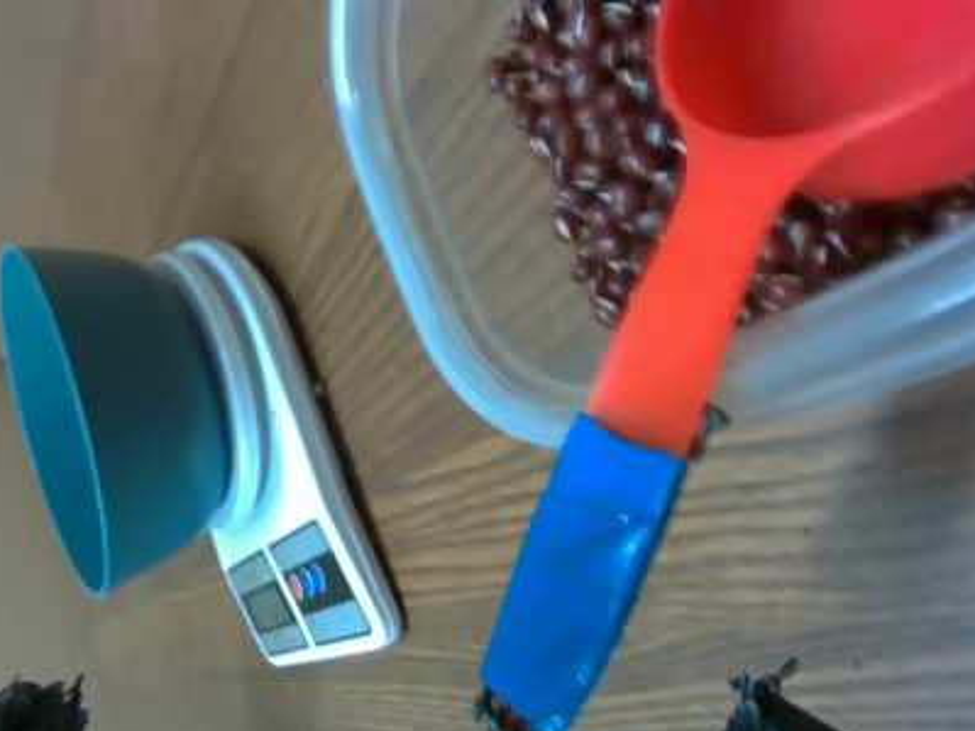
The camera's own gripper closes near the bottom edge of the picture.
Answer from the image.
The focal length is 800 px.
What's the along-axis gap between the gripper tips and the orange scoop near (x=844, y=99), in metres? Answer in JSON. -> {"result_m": 0.041}
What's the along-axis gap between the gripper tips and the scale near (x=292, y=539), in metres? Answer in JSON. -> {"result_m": 0.246}
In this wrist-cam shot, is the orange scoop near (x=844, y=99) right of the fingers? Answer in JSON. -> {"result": true}
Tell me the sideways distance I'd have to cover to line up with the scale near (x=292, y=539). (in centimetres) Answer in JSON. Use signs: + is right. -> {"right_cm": -5.5}
